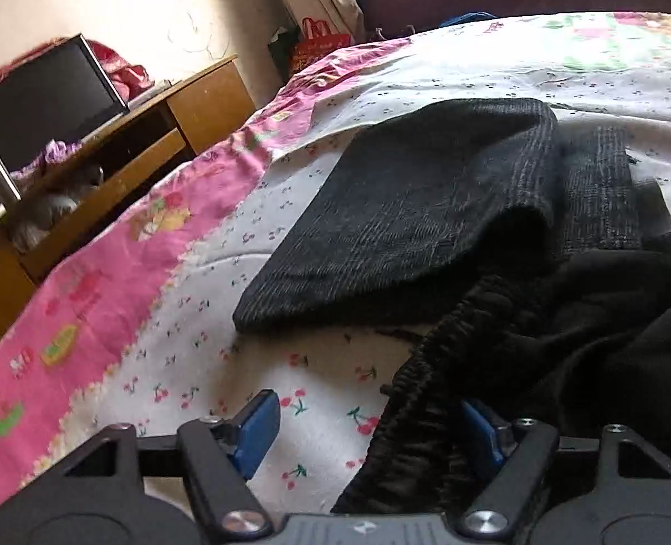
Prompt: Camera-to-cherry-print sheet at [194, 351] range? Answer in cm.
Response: about 27.7 cm

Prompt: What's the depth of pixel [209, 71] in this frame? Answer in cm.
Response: about 127.1 cm

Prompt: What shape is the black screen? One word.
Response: Rectangular

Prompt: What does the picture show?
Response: Dark clothes lie on a bed with a cherry-print sheet, with a gripper in front and a screen on a wooden cabinet behind.

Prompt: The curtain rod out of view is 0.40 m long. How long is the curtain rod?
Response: 0.40 m

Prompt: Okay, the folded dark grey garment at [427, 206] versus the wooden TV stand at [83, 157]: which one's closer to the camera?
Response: the folded dark grey garment

